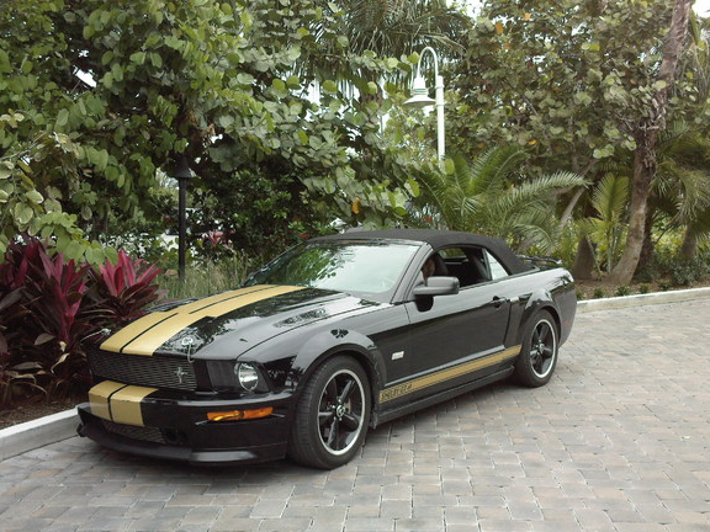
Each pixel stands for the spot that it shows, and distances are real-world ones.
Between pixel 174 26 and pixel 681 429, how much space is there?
19.3ft

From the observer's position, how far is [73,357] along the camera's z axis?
5.63 meters

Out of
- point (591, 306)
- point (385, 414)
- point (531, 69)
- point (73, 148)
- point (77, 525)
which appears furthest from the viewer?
point (531, 69)

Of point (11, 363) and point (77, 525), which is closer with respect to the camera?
point (77, 525)

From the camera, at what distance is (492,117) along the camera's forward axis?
1434 centimetres

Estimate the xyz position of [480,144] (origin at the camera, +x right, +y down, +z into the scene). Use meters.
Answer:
(2.64, -2.56, 15.20)

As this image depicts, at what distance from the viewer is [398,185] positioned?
9922 mm

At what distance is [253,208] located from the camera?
33.5 ft

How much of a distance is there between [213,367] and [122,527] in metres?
0.95

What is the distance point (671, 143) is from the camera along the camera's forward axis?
48.5 feet

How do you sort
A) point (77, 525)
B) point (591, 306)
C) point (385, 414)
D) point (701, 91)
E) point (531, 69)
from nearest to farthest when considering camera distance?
point (77, 525), point (385, 414), point (591, 306), point (531, 69), point (701, 91)

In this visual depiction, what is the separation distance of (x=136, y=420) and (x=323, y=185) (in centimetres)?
498

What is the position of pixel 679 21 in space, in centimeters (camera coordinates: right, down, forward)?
(602, -454, 1332)

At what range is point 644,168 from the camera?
45.7ft

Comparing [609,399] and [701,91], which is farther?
[701,91]

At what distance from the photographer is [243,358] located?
4.14 metres

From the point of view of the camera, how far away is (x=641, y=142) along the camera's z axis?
13.8 metres

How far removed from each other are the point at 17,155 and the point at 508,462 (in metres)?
4.33

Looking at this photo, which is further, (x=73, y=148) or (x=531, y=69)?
(x=531, y=69)

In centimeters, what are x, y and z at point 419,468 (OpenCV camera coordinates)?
(41, 127, 453)

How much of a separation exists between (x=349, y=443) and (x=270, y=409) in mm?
702

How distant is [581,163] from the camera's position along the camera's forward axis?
15272mm

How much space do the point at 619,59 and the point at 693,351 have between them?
7180 mm
